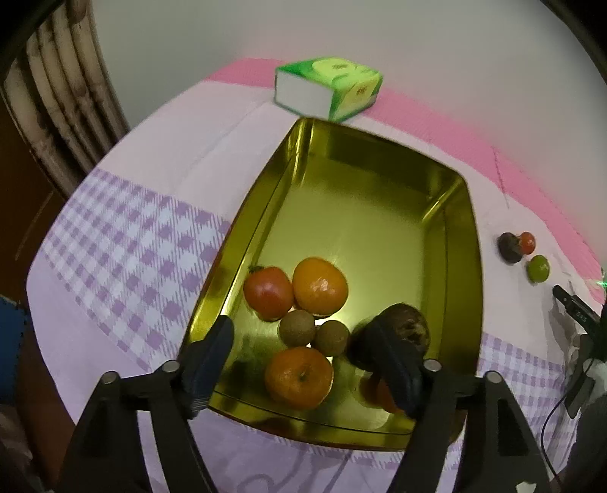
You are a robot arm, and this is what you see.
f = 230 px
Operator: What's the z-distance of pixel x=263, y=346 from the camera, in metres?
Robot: About 0.153 metres.
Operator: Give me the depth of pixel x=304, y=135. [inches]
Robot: Close to 8.1 inches.
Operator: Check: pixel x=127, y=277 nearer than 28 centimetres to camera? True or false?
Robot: true
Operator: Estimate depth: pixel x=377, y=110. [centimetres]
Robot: Roughly 30.8 centimetres.
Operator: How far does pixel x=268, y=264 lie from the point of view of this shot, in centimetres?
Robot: It's about 17.8 centimetres away.
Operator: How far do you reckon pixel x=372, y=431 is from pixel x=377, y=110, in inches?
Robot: ~16.1 inches
